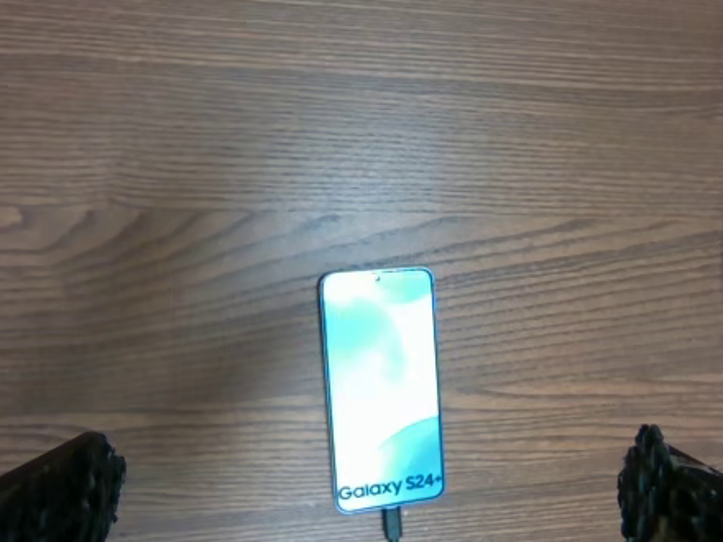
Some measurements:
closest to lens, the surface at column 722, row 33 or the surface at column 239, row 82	surface at column 239, row 82
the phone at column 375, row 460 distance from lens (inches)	13.8
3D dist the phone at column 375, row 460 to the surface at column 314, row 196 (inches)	7.0
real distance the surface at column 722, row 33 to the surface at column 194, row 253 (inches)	16.7
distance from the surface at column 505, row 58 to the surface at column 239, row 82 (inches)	7.2
